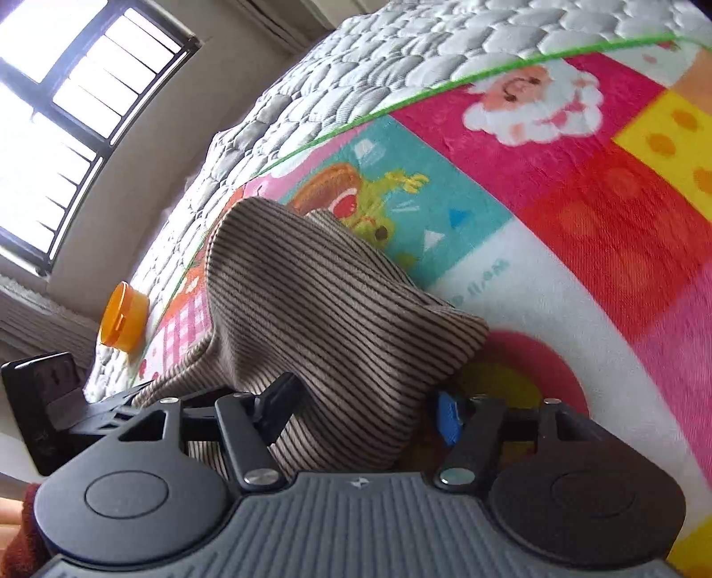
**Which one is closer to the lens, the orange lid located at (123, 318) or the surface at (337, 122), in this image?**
The surface at (337, 122).

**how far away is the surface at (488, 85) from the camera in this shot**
0.229 meters.

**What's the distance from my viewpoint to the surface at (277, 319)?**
0.142 meters.

